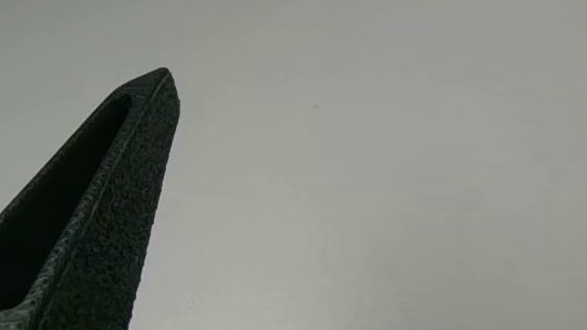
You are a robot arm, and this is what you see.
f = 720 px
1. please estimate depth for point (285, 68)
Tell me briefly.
About 13.8 inches from the camera.
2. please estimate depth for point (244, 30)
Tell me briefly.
About 15.1 inches from the camera.
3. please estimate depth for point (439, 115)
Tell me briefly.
About 12.0 inches from the camera.
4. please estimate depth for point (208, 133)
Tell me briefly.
About 13.0 inches from the camera.
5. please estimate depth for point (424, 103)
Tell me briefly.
About 12.3 inches from the camera.
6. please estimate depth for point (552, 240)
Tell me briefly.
About 9.7 inches from the camera.
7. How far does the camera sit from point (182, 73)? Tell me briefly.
I'd estimate 14.4 inches.
